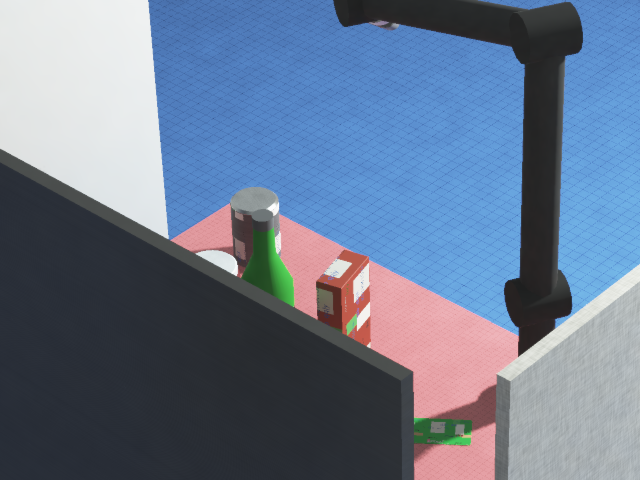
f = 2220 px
Seen from the camera, point (216,199) lies at a depth of sixteen feet.
Of point (301,342) and the card near (442,431), the one nearer the lens is point (301,342).
The image puts point (295,212) at a depth of sixteen feet.
The camera is separated from point (534,128) by nine feet.
